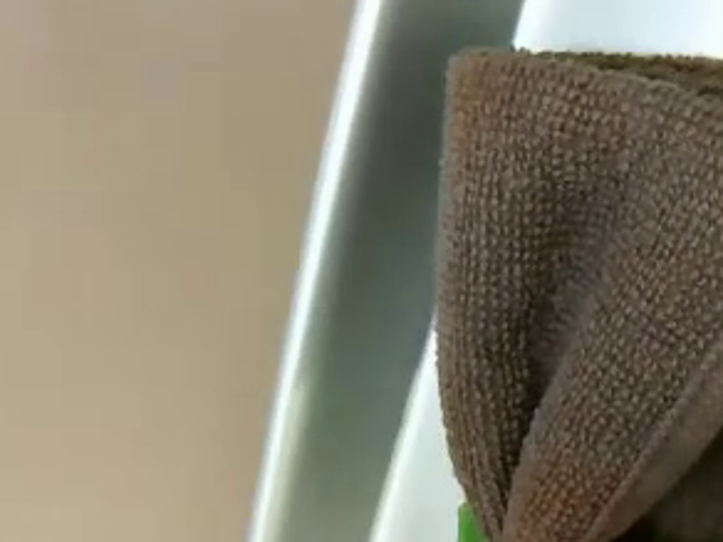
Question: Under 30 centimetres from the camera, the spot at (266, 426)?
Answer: yes

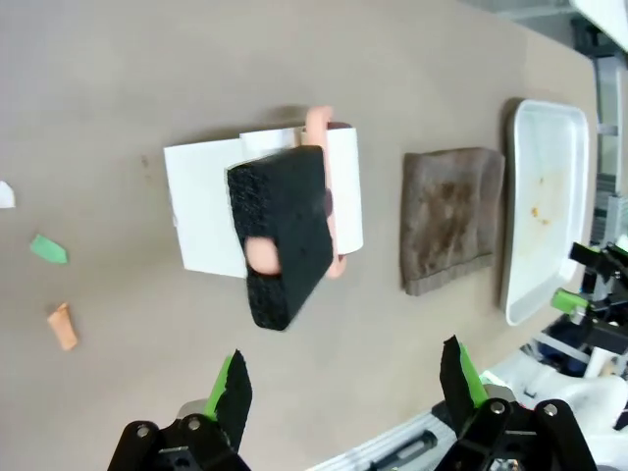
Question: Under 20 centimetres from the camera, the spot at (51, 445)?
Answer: no

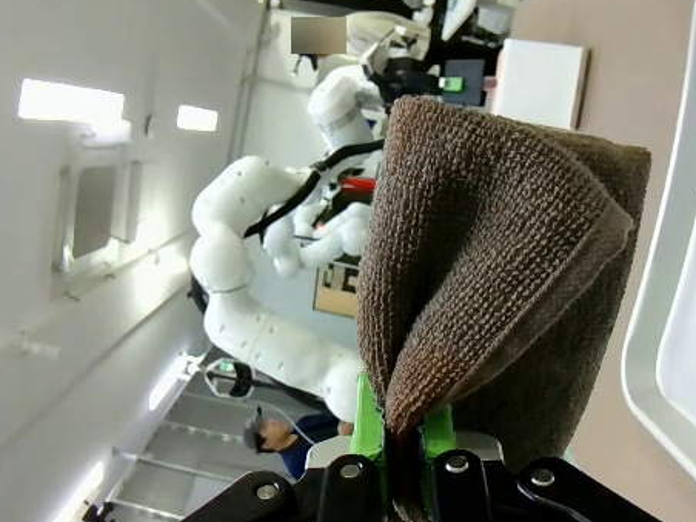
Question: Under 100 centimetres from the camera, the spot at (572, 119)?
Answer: yes

